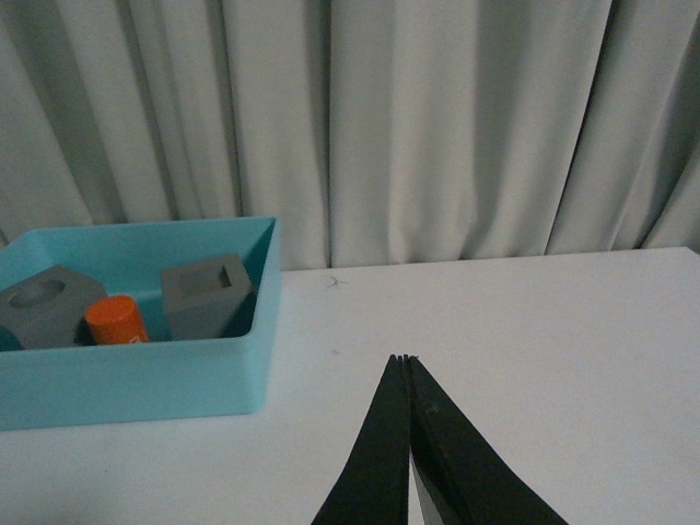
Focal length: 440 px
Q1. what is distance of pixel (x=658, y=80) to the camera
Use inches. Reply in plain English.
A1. Around 19.4 inches.

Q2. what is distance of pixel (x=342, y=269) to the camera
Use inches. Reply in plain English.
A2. Around 25.0 inches.

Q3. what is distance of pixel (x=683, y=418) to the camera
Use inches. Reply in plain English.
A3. Around 15.9 inches.

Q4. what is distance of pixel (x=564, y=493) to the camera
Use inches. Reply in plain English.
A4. Around 13.7 inches.

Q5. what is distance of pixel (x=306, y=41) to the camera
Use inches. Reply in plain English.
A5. Around 18.4 inches.

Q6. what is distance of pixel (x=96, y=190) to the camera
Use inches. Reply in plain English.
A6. Around 21.9 inches.

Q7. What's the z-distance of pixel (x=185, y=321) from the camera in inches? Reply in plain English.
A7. 16.9 inches or so.

